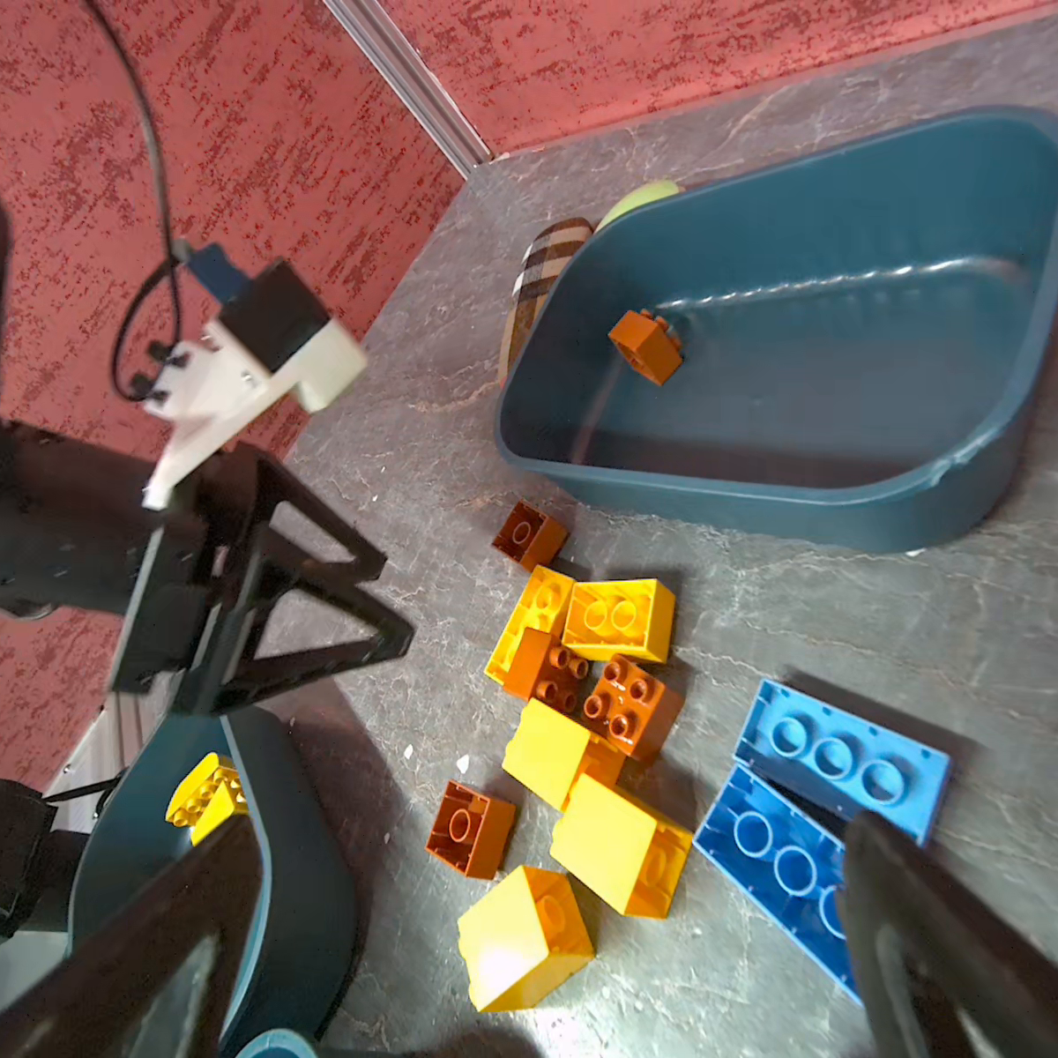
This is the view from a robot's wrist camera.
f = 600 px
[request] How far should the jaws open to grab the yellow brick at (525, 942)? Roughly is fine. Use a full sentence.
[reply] Side to side, the width of the yellow brick at (525, 942) is about 5 centimeters.
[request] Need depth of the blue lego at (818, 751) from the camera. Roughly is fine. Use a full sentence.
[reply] The estimated depth of the blue lego at (818, 751) from the camera is 21 centimeters.
